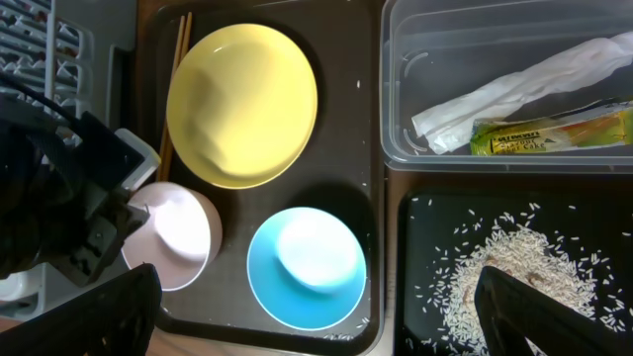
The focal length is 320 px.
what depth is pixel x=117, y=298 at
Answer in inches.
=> The camera is 3.0 inches from pixel x=117, y=298.
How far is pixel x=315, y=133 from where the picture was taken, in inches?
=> I'd estimate 14.0 inches.
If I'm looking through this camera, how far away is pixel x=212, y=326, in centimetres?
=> Roughly 38.6 centimetres.
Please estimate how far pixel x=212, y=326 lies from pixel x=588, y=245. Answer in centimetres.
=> About 40.4 centimetres.
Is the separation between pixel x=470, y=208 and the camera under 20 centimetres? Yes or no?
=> No
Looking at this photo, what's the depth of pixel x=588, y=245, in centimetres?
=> Somewhere near 29.0 centimetres.
